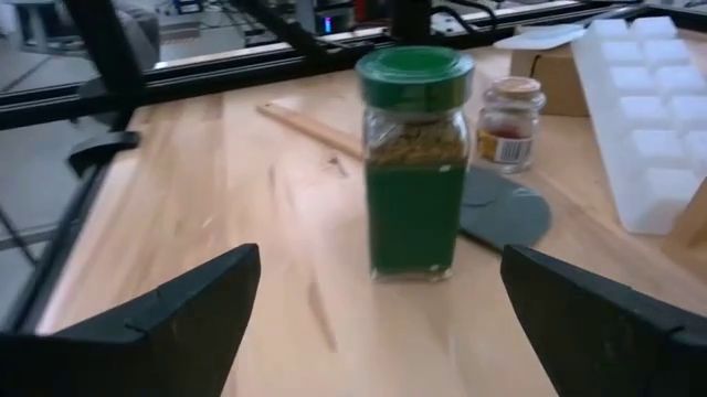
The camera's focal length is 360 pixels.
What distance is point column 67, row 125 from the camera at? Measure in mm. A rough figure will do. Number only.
395
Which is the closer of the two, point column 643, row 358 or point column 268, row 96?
point column 643, row 358
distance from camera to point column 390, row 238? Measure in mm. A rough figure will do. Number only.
170
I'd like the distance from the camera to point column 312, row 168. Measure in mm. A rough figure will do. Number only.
286
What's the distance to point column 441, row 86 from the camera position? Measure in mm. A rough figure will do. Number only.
128
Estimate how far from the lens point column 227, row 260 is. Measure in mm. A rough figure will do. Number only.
87
